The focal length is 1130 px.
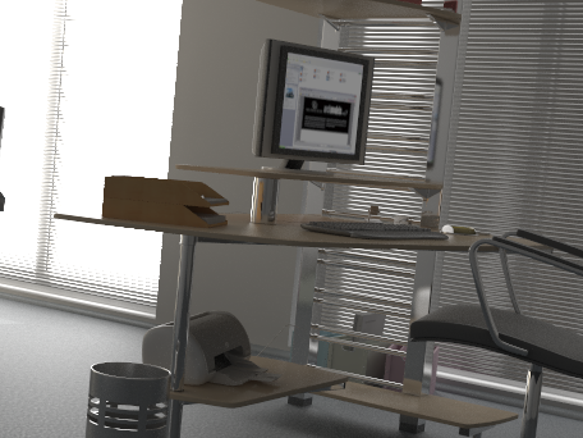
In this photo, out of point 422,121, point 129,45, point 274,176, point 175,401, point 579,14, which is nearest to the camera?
point 175,401

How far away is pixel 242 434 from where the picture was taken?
3809 millimetres

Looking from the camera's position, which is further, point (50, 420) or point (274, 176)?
point (50, 420)

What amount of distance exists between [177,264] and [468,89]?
1703 millimetres

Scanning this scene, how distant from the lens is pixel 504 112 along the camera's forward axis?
4.91 metres

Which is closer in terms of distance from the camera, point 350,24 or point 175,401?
point 175,401

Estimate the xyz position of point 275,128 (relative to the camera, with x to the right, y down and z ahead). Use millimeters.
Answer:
(-54, -290, 3681)

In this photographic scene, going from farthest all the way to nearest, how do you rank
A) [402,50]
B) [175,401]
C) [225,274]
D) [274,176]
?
[225,274], [402,50], [274,176], [175,401]

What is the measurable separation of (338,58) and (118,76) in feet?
7.92

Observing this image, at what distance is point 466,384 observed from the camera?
4.92 metres

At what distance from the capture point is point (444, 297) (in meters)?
5.05

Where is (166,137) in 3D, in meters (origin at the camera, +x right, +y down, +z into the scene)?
(-0.64, -0.42, 5.82)

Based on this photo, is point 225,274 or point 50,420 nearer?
point 50,420

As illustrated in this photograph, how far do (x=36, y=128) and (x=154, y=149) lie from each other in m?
0.88

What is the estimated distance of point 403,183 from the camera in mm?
3835

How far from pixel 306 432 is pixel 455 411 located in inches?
20.1

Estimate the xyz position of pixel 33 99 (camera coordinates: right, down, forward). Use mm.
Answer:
(-1452, -677, 6312)

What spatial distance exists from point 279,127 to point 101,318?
2.58 metres

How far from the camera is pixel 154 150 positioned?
6027mm

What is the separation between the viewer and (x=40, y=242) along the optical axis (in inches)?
248

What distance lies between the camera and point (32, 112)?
6335mm

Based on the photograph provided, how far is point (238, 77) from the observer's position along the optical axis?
5.52m

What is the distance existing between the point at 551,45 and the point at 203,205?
2261mm
